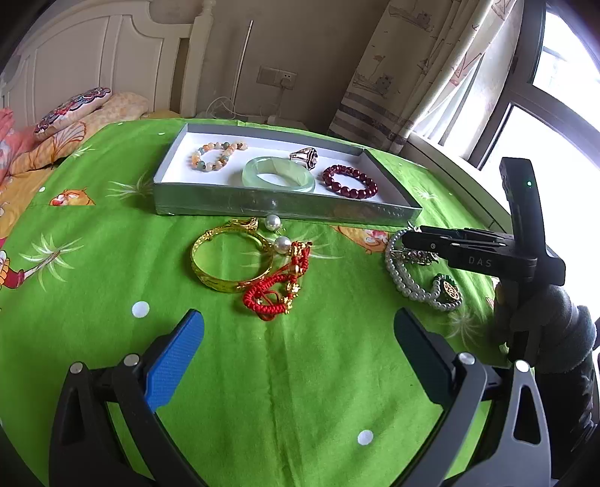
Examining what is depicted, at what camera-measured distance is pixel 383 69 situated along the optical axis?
2.046 feet

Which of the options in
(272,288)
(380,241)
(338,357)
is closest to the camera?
(338,357)

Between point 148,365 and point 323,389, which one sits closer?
point 148,365

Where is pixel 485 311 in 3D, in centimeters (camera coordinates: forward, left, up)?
(20.0, -22.1, -7.8)

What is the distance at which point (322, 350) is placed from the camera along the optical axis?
0.134 m

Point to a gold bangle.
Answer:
(225,259)

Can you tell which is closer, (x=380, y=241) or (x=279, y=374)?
(x=279, y=374)

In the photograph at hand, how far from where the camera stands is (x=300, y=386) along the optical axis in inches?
4.52

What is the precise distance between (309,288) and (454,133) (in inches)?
35.79

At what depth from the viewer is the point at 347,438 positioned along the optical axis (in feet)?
0.312

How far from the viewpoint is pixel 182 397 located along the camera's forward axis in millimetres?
91

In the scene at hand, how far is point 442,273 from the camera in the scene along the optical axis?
22.6cm

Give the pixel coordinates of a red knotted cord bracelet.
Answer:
[274, 289]

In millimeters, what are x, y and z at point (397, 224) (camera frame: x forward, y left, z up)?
(261, -119, 27)

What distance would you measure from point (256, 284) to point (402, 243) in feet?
0.523

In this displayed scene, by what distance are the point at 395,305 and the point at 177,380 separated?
0.544 ft

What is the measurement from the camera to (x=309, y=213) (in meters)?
0.215

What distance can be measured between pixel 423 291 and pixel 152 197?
0.267m

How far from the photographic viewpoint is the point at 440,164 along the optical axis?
535 millimetres
